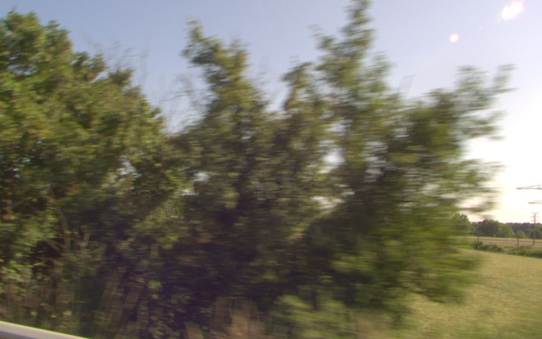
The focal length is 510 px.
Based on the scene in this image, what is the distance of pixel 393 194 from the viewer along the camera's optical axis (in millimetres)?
6484

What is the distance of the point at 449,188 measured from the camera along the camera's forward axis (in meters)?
6.66

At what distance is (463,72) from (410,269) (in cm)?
246

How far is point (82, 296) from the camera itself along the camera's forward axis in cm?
771

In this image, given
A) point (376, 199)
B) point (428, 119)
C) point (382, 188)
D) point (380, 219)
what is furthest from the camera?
point (382, 188)

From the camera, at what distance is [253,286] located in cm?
750

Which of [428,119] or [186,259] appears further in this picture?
[186,259]

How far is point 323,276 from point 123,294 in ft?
13.3

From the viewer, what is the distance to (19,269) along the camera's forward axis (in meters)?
10.2

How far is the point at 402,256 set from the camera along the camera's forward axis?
19.4ft

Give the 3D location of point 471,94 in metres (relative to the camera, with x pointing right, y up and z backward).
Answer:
(2.37, 0.85, -6.24)

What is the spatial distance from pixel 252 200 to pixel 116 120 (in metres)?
2.83

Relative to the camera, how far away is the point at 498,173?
21.0 feet

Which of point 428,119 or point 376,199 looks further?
point 376,199

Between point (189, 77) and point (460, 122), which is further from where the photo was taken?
point (189, 77)

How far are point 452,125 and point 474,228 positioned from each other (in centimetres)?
129

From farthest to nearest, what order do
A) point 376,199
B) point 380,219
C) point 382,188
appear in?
point 382,188 → point 376,199 → point 380,219

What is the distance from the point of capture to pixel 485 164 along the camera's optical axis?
21.8 ft

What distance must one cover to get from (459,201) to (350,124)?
5.70 ft

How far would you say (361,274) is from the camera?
6.22 metres

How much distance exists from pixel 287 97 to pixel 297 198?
5.87 ft

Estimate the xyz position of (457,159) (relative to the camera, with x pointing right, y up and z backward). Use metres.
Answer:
(2.18, 0.10, -6.13)

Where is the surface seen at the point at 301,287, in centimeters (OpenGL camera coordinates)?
(44, -164, -727)
